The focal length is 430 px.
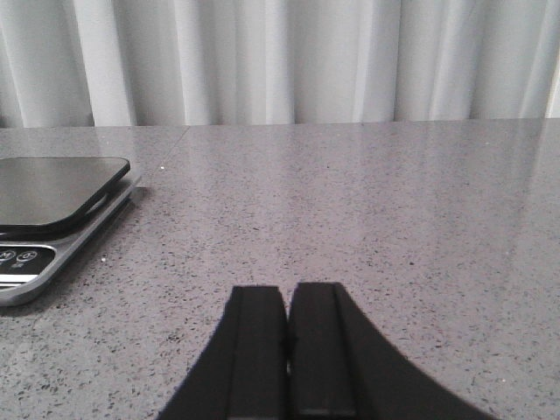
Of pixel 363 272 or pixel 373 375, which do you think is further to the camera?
pixel 363 272

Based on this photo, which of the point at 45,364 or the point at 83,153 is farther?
the point at 83,153

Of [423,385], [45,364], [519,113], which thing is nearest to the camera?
[423,385]

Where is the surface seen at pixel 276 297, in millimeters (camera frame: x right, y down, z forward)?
(0, 22, 99)

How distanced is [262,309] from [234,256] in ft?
0.762

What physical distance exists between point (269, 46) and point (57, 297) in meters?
0.489

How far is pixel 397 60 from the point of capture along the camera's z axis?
0.681 m

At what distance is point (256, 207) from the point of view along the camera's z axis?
403 millimetres

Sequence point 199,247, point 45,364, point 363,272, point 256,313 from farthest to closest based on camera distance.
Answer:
1. point 199,247
2. point 363,272
3. point 45,364
4. point 256,313

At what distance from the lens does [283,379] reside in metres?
0.074

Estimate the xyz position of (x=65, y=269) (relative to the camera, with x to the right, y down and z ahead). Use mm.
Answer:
(-152, 50, 312)

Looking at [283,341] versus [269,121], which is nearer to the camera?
[283,341]

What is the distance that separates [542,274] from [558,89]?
508mm

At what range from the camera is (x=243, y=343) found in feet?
0.270

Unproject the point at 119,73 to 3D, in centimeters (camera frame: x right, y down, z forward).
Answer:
(-24.0, -19.3, 66.0)

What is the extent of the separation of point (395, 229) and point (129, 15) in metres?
0.522

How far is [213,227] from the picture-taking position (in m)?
0.366

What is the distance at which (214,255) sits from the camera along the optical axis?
0.326 metres

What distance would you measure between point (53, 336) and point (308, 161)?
342 millimetres

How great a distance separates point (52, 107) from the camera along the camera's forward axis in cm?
69.8

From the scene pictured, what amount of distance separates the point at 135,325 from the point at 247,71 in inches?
20.49

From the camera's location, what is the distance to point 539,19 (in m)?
0.643

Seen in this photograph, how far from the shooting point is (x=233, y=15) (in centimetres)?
66.1
